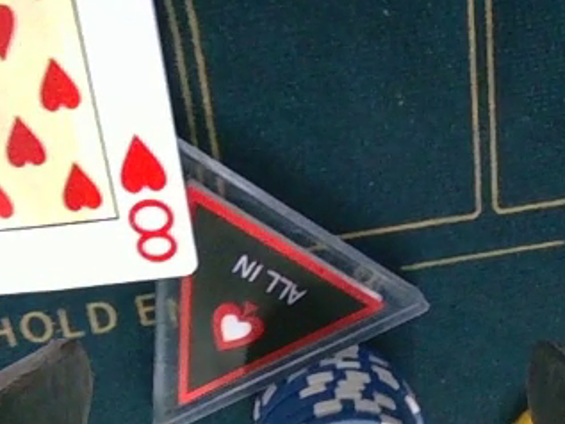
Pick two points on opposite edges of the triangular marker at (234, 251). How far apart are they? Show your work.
Real span ≈ 5.8 cm
Endpoints: (183, 143), (291, 370)
Span in the image = √((291 − 183)² + (370 − 143)²) = 251 px
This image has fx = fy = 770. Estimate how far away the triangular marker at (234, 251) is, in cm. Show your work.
Depth = focal length × real span / span in the image = 770 × 5.8 / 251 = 17.8 cm
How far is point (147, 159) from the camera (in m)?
0.16
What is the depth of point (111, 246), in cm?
16.5
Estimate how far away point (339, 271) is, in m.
0.17
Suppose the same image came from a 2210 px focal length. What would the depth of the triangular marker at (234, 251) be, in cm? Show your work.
Depth = focal length × real span / span in the image = 2210 × 5.8 / 251 = 51.1 cm
